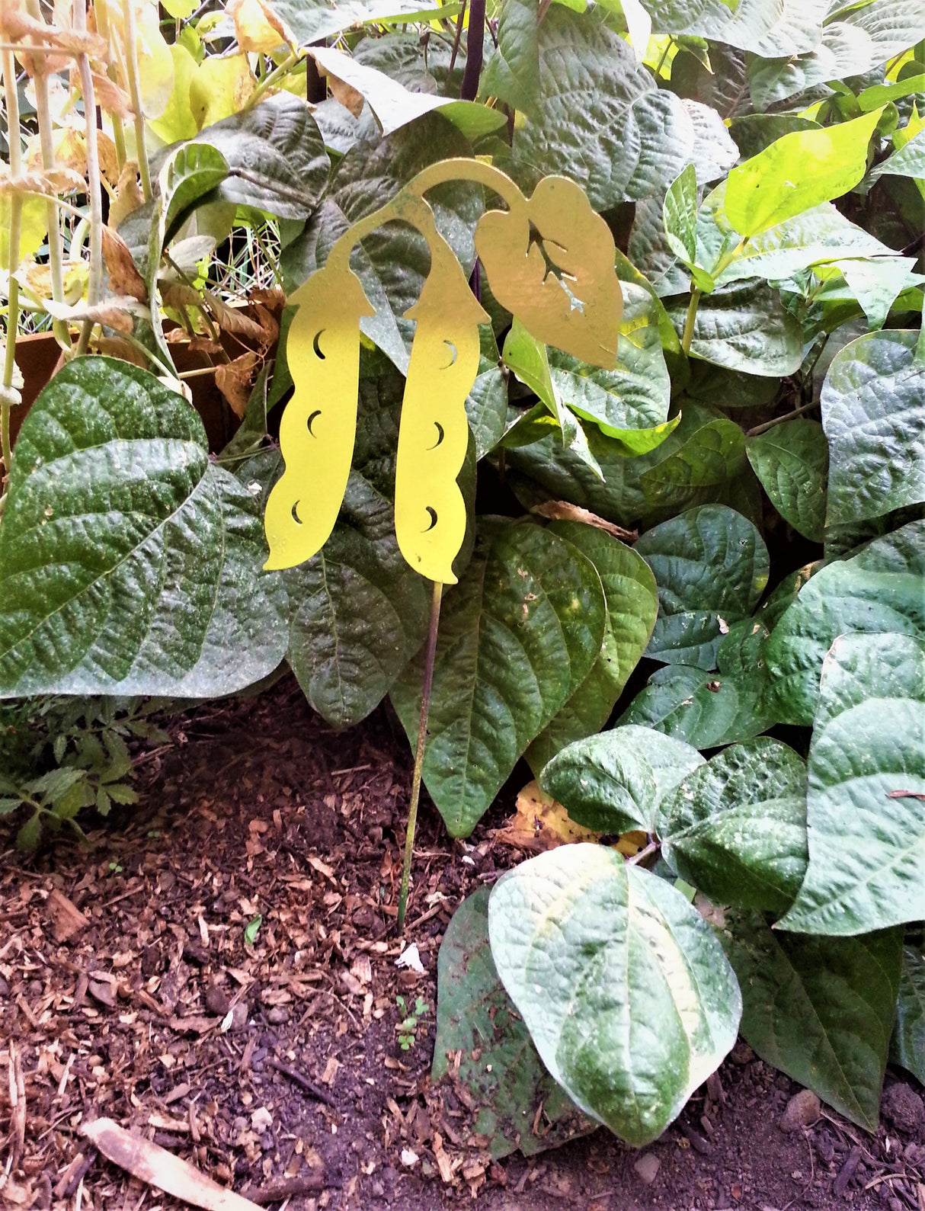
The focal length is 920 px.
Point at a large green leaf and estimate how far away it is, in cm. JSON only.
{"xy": [501, 661], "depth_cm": 46.9}
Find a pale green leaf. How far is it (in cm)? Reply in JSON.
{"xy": [614, 985], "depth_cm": 32.5}
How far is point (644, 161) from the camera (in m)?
0.457
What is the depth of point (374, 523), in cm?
42.8
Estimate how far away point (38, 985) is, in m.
0.390
